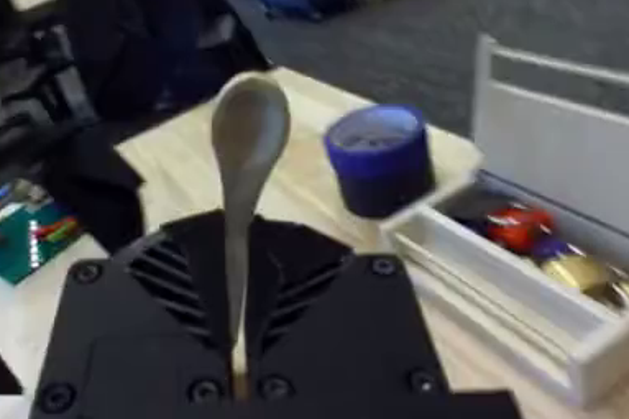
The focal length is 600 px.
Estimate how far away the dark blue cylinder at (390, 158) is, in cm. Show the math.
Physical span ≈ 8.7 cm
Endpoints: (337, 177), (429, 145)
Span in pixels = √((429 − 337)² + (177 − 145)²) = 97 px
Depth = focal length × physical span / span in pixels = 600 × 8.7 / 97 = 53.8 cm
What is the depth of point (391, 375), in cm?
11.3
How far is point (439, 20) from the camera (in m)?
3.099
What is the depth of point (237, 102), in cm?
19.9
